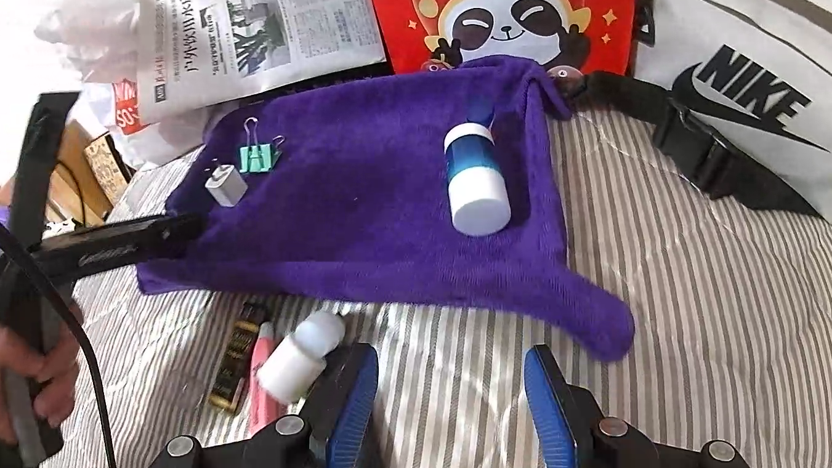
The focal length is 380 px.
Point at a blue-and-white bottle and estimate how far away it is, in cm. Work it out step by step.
Position in the image: (475, 177)
Edges: (448, 182), (503, 175)
Span in pixels = sqrt((503 - 448)^2 + (182 - 175)^2) = 55 px
Real span: about 3.4 cm
Distance = focal length * real span / span in pixels = 380 * 3.4 / 55 = 23.5 cm
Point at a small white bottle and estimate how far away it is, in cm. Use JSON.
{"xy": [305, 359], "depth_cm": 18.8}
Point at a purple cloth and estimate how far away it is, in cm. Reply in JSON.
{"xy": [370, 220], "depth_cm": 26.5}
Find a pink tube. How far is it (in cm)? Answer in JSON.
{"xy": [260, 403], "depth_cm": 19.2}
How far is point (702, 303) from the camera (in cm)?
19.2
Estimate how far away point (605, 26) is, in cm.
26.2
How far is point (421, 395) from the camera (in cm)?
19.5
